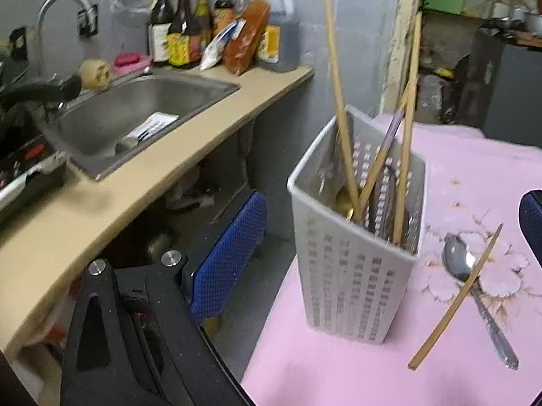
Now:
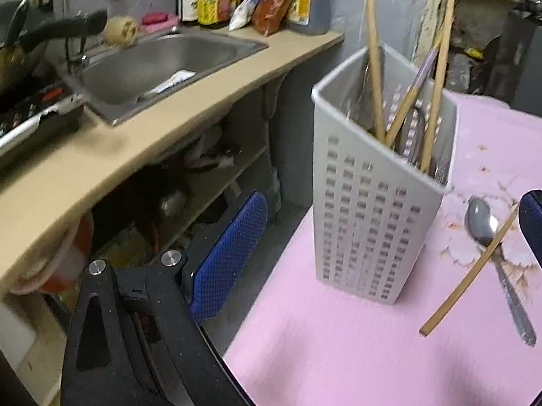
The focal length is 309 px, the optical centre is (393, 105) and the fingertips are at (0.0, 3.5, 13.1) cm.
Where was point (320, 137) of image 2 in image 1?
[300, 221]
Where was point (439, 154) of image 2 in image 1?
[411, 206]
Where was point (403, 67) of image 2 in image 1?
[372, 128]
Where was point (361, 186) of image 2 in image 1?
[341, 257]
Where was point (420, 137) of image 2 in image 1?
[392, 192]
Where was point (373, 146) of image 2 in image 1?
[349, 229]
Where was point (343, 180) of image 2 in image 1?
[324, 253]
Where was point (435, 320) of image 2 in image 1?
[421, 354]
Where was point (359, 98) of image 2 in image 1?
[332, 166]
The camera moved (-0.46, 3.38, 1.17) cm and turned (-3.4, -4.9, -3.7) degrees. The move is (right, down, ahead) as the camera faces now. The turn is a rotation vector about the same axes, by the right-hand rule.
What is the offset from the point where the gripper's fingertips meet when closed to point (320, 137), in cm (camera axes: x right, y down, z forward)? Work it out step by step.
Match in image 1: (300, 221)
Lens distortion: too large to triangulate
Depth ≈ 15.0 cm
Right of the camera = (x - centre x) * depth / focal length = (320 - 393) * 15.0 / 309 = -3.5 cm
Down from the camera = (y - centre y) * depth / focal length = (137 - 105) * 15.0 / 309 = 1.6 cm
From the fingertips = (right, down, depth) - fingertips = (-3.5, 1.6, 15.0) - (0.0, 3.5, 13.1) = (-3.5, -1.9, 1.9) cm
Would closing now pinch that exact spot? no
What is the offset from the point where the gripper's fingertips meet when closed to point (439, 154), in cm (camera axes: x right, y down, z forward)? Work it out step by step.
Match in image 1: (411, 206)
Lens distortion: too large to triangulate
Depth ≈ 23.1 cm
Right of the camera = (x - centre x) * depth / focal length = (439 - 393) * 23.1 / 309 = 3.4 cm
Down from the camera = (y - centre y) * depth / focal length = (154 - 105) * 23.1 / 309 = 3.7 cm
From the fingertips = (right, down, depth) - fingertips = (3.4, 3.7, 23.1) - (0.0, 3.5, 13.1) = (3.4, 0.2, 10.0) cm
Would closing now pinch that exact spot? no
